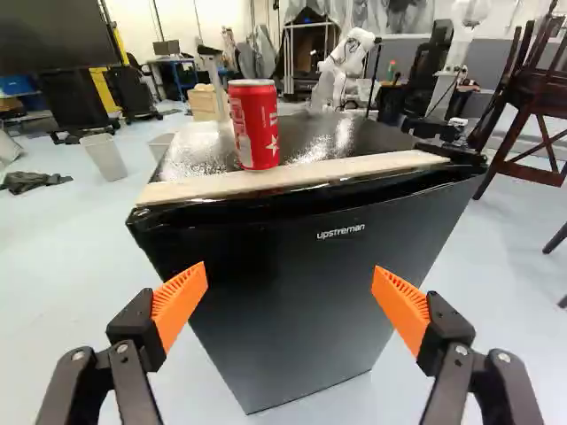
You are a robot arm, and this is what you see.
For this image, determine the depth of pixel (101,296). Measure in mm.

1024 mm

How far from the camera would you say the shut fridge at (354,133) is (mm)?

441 mm

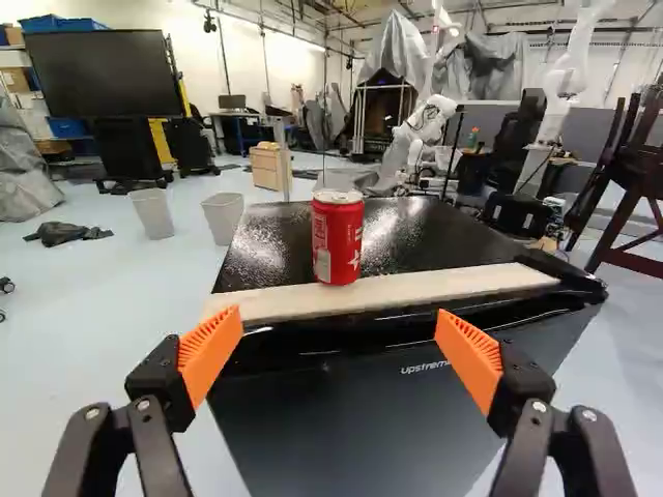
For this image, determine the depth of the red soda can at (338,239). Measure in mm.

263 mm

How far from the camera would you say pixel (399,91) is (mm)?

4417 mm

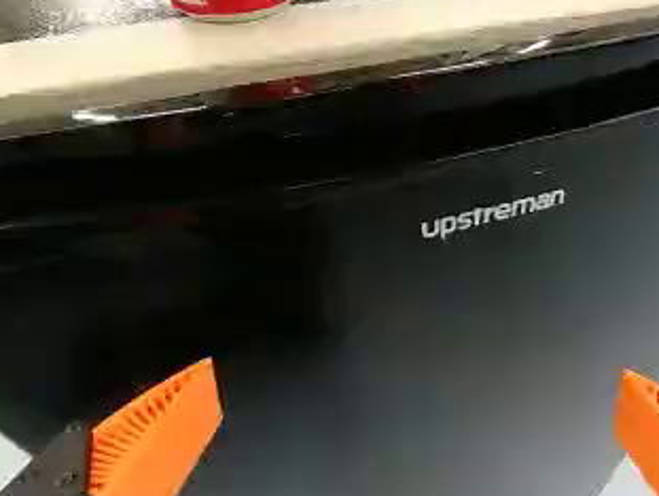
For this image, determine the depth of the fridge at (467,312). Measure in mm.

274 mm

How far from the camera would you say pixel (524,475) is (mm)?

474 mm

